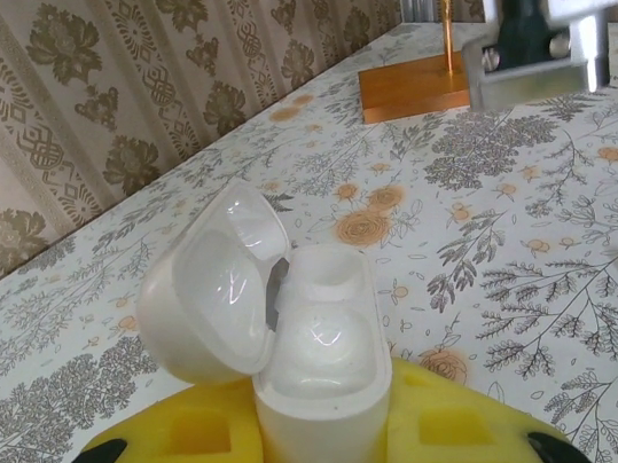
[request] How far away from the viewer does the white pebble-shaped plastic charging case at pixel <321, 367> sit?
[reply] 0.066 m
[request] What's the distance from my viewpoint to point <610, 144>?
[reply] 0.368 m
[request] Tell me the distance from the viewpoint to point <145, 398>.
[reply] 0.284 m
[request] Quick sanity check: point <249, 222> more than 0.059 m out from the camera? True or false?
[reply] true
[request] Point <154, 210> is less than 0.3 m from camera, true? True or false?
[reply] false
[request] Depth of point <384, 163> from the viewer?
[reply] 0.428 m
[request] Tell me whether point <454, 299> is closer to the camera than point <540, 432>. True or false?
[reply] false
